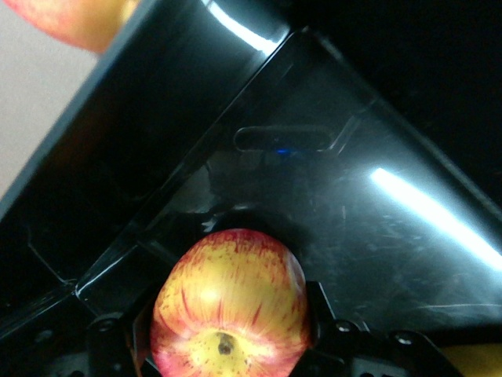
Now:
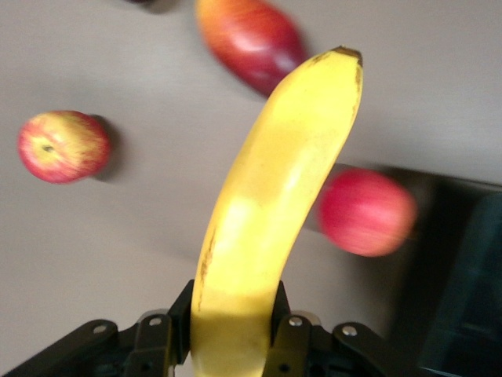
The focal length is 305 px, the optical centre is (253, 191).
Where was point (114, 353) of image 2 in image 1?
on the gripper
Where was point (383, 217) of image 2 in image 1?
out of view
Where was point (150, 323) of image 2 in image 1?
on the gripper
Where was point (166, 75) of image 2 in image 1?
out of view
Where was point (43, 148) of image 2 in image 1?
out of view
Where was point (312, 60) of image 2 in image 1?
out of view
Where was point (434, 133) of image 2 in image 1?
out of view
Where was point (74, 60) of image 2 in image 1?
out of view
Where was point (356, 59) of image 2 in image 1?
moved
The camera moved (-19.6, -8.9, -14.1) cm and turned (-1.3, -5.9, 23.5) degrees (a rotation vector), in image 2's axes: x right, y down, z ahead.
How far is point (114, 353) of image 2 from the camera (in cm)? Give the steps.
Same point in image 1: it moves with the camera, so can't triangulate
Depth ≈ 10.5 cm
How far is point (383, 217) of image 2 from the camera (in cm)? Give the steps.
Same point in image 1: out of view, so can't triangulate
Depth ≈ 24.6 cm
